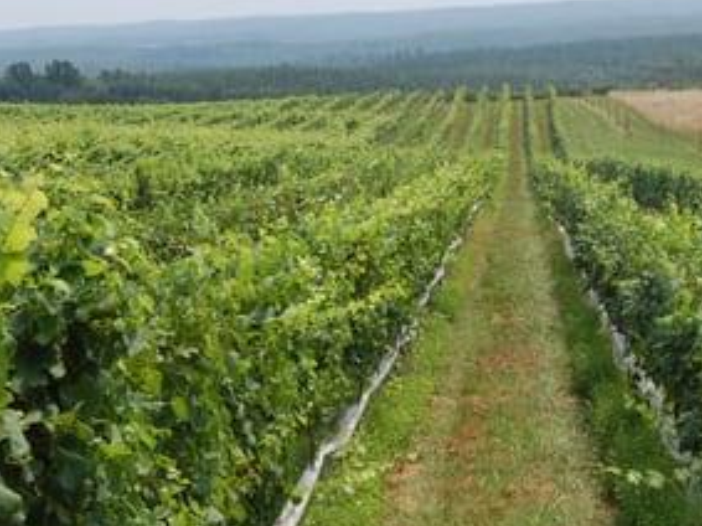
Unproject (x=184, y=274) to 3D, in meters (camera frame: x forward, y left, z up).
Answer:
(6.06, 0.87, -0.06)

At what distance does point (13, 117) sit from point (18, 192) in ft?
198

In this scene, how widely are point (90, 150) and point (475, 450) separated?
23859 millimetres

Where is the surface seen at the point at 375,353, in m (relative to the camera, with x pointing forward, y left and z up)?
(12.24, -0.26, -0.95)

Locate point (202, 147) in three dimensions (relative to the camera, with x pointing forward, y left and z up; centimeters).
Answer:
(3449, 444, 344)

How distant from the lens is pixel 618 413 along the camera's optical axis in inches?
450

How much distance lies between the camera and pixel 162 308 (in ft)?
18.4

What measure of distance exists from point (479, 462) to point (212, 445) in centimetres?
476

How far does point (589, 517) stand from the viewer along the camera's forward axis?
9003 mm

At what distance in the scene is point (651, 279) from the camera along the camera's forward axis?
36.3 ft

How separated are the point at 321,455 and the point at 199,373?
405 centimetres

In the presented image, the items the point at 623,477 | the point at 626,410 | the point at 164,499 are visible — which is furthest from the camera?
the point at 626,410

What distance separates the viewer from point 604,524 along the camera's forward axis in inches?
349

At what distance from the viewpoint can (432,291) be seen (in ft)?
62.8

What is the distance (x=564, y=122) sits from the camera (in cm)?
7645

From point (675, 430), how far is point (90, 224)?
241 inches

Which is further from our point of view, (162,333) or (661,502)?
(661,502)

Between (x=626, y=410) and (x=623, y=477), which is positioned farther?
(x=626, y=410)

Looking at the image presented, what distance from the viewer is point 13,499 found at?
3.21 meters

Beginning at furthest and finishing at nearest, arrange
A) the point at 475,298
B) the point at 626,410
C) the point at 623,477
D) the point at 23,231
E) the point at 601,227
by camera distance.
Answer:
the point at 475,298, the point at 601,227, the point at 626,410, the point at 623,477, the point at 23,231

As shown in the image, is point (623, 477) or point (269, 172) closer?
point (623, 477)

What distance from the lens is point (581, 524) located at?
8.82 metres

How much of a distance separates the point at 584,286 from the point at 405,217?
7025 mm
